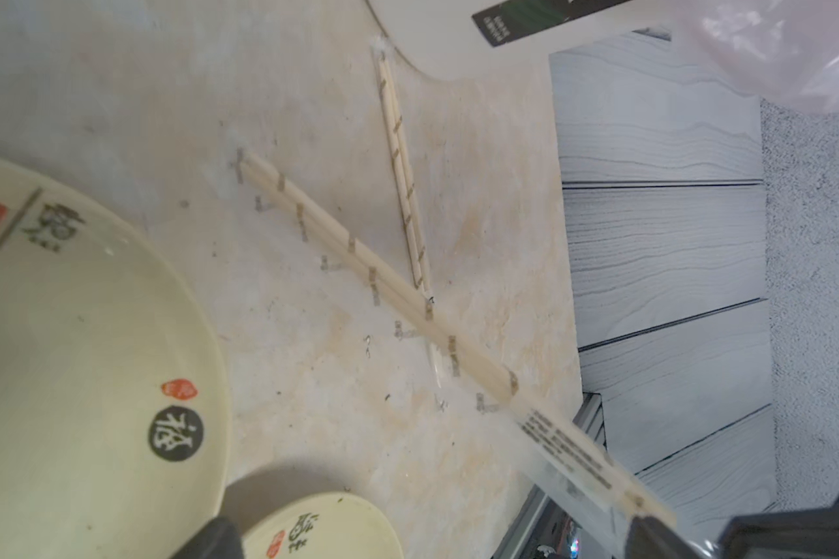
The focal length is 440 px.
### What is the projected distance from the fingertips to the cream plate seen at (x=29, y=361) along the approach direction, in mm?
37

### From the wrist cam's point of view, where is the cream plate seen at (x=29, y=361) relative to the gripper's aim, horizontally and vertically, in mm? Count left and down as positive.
(110, -14)

